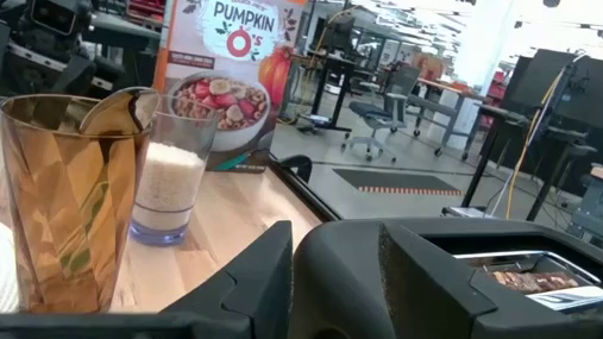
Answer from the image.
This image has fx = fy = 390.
Q: Say the depth of the surface at [268, 218].
[1] 257 mm
[2] 536 mm
A: [2] 536 mm
Q: Next: the surface at [118, 150] or the surface at [477, 131], which is closer to the camera?
[1] the surface at [118, 150]
[2] the surface at [477, 131]
A: [1] the surface at [118, 150]
Q: How far is the surface at [268, 218] to the surface at [441, 220]?
[1] 693 mm
[2] 326 mm
A: [2] 326 mm
Q: How far does the surface at [217, 195] lie from the point of view of this shot?
[1] 326 mm
[2] 563 mm
A: [2] 563 mm
Q: Distance of the surface at [441, 220] from the lens?
[1] 241 mm
[2] 159 mm
A: [1] 241 mm
